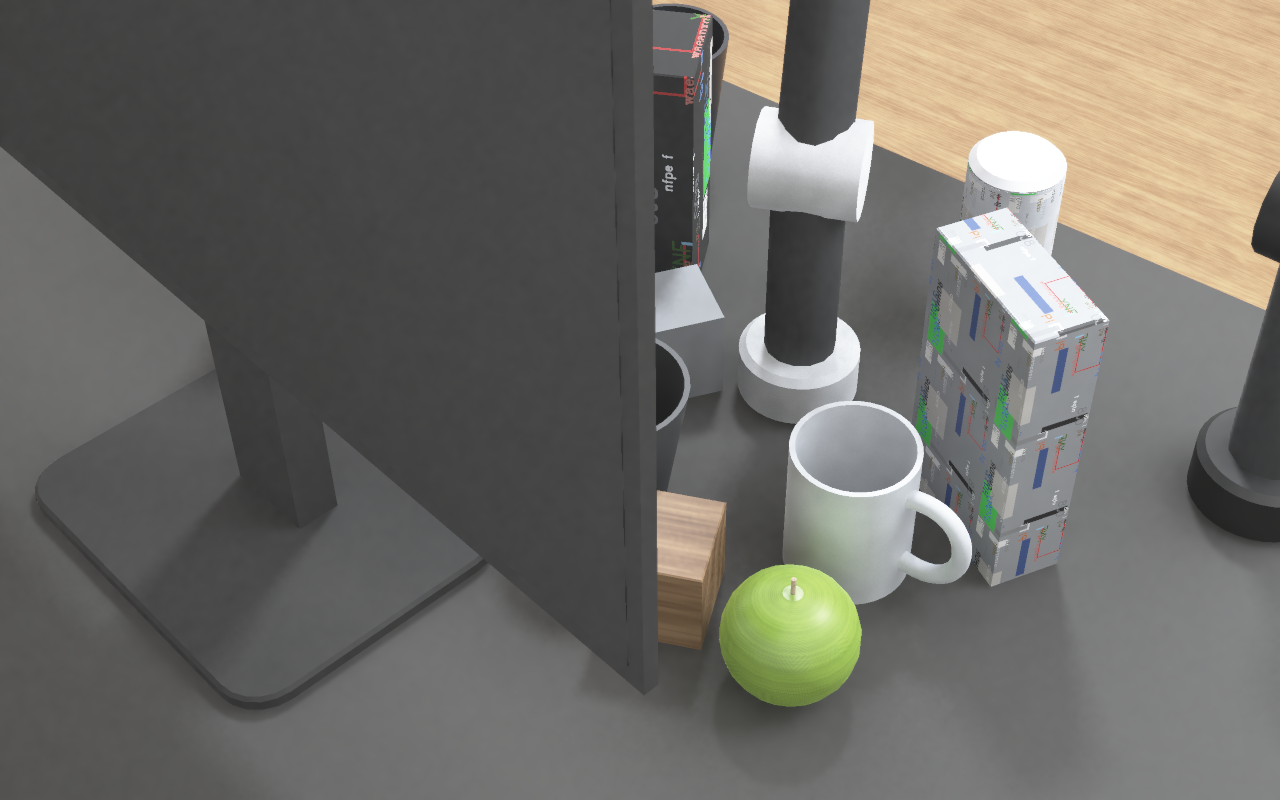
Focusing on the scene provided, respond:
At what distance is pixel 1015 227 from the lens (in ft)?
3.043

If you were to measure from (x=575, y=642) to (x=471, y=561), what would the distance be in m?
0.073

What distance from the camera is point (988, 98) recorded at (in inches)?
100.86

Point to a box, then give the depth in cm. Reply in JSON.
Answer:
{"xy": [1004, 390], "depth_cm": 91.0}

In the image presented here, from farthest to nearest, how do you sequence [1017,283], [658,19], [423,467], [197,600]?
[658,19], [197,600], [1017,283], [423,467]

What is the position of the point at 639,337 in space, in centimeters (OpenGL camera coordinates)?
(0.0, 2.1, -63.1)

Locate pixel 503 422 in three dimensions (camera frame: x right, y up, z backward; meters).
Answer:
(-0.053, -0.009, -0.737)

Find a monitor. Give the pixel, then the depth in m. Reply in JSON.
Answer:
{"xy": [381, 295], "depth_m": 0.763}

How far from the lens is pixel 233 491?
1031 mm

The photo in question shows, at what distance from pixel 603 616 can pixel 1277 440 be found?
0.410 meters

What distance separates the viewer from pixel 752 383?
1.068m

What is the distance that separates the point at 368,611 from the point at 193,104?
0.289 meters

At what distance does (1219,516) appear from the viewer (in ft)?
3.308

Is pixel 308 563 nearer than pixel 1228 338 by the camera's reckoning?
Yes

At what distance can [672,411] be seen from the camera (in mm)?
1010

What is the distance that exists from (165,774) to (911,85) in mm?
1877

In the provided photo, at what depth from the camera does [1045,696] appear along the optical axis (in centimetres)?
93.9

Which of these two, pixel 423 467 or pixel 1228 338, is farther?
pixel 1228 338

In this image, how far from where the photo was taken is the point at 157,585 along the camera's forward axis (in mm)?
984
